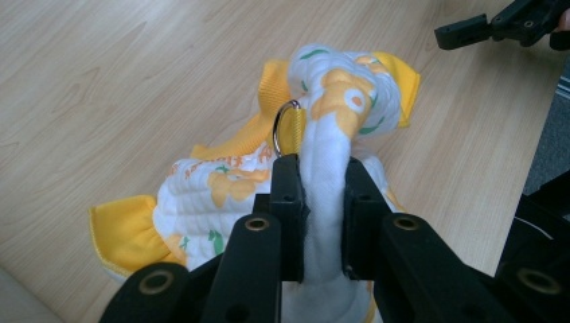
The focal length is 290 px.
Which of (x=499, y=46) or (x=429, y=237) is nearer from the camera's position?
(x=429, y=237)

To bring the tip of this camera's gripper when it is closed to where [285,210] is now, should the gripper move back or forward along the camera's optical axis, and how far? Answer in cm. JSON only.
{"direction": "back", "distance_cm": 3.5}

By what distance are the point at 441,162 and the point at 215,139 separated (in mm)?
207

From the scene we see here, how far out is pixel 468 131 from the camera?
0.28 m

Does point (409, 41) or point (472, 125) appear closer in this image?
point (472, 125)

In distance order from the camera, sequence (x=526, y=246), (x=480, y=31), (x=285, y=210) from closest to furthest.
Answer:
(x=285, y=210) → (x=480, y=31) → (x=526, y=246)

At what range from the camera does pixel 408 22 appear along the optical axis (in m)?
0.32

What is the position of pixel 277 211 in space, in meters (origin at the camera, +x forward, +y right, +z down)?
(0.078, -0.002, 0.013)

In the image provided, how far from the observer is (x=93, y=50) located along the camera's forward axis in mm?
298

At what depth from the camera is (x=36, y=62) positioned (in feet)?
0.96

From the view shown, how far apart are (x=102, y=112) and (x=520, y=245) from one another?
0.49m

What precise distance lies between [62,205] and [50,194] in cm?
1.5

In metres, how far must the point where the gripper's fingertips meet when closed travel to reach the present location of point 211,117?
0.19

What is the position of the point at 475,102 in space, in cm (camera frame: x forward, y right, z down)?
(28.8, 18.8, -5.8)

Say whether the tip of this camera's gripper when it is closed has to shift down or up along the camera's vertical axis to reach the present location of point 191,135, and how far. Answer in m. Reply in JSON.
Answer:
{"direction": "up", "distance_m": 0.032}

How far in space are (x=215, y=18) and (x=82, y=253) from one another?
25.9 cm

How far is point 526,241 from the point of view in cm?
36.2

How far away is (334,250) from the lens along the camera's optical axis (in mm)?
85

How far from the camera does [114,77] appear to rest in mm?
288

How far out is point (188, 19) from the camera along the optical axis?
0.32m

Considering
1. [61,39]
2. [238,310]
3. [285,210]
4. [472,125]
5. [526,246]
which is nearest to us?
[238,310]

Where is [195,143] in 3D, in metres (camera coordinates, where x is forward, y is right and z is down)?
(0.265, -0.081, -0.017)

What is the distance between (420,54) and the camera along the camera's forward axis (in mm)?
307

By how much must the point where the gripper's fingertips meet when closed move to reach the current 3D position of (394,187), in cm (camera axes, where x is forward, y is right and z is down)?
(14.2, 8.6, 1.5)

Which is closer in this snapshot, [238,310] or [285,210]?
[238,310]

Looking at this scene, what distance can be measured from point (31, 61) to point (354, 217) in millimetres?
366

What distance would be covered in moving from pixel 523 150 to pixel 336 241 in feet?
0.93
